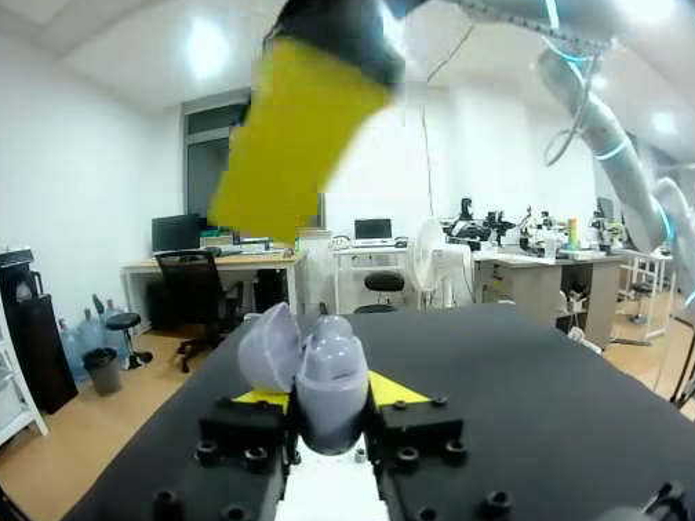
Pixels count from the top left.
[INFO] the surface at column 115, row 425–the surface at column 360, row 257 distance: 2.24m
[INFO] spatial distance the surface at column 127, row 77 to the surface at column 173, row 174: 1.34m
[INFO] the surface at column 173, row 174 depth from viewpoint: 2.82m
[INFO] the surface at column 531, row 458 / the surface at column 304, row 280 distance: 2.52m
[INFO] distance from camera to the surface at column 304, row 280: 2.64m
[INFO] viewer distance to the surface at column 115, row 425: 1.00m
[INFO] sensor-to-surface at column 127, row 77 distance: 1.67m
